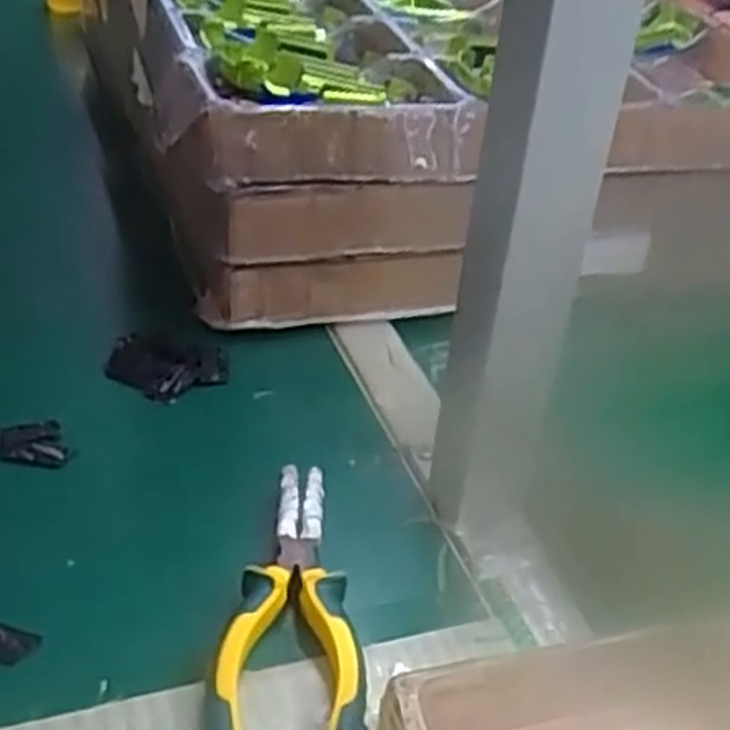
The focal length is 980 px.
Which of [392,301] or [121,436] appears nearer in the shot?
[121,436]

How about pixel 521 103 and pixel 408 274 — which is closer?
pixel 521 103

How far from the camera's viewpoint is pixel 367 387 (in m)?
0.593

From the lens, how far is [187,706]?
0.404 m

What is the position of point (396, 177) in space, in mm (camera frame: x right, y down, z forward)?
(20, -111, 594)

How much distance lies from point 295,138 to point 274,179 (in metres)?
0.027

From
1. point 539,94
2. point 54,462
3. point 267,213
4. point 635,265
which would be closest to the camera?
point 539,94

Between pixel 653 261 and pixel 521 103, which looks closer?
pixel 521 103

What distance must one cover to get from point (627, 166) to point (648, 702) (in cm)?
37.9

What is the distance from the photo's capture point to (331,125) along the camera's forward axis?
1.863ft

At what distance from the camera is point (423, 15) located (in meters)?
0.781

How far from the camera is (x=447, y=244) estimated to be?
623 mm

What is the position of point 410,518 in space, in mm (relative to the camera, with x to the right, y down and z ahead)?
(23, 79, 505)

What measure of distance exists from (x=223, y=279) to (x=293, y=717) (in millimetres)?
289

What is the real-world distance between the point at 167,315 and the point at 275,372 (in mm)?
85

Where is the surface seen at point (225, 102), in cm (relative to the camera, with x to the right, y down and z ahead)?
(-7.4, -14.0, 54.7)

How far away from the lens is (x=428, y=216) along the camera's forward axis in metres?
0.611

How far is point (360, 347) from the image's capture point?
24.91 inches

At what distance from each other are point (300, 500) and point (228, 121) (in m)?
0.207

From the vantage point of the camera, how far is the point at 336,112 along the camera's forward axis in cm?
56.7

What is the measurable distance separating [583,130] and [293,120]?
21.3 centimetres

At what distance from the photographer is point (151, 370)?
0.585m

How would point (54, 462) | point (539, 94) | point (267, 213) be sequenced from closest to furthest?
point (539, 94)
point (54, 462)
point (267, 213)
